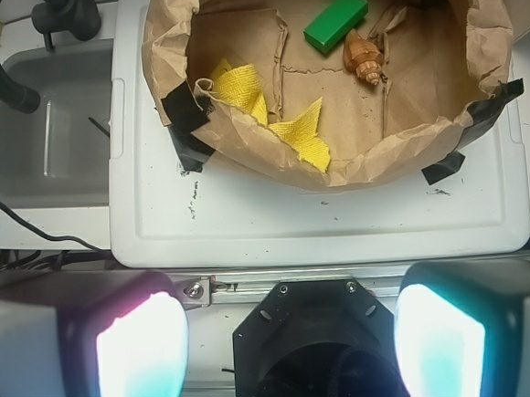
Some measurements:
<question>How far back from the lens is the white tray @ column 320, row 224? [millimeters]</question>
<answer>285 millimeters</answer>
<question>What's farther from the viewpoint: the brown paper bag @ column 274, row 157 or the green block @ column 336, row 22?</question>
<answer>the green block</answer>
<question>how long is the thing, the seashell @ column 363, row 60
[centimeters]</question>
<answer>4.5 centimeters</answer>
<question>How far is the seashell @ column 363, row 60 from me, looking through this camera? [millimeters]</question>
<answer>272 millimeters</answer>
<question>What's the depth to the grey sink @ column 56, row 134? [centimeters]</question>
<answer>35.4 centimeters</answer>
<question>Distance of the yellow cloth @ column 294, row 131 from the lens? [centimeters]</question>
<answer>26.1 centimeters</answer>
